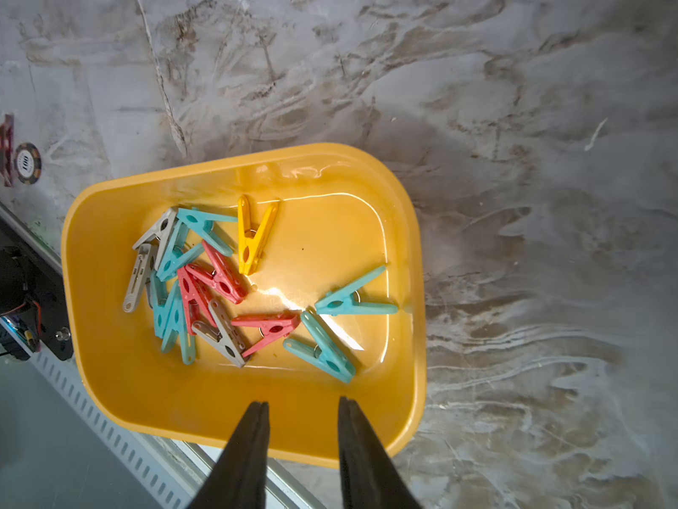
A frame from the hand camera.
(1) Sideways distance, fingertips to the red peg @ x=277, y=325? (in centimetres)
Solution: left by 2.3 cm
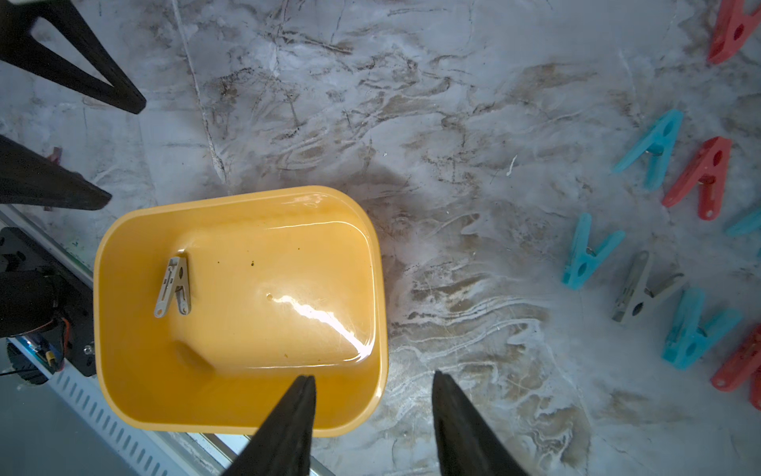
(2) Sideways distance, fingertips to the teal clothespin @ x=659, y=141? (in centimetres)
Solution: right by 21.1 cm
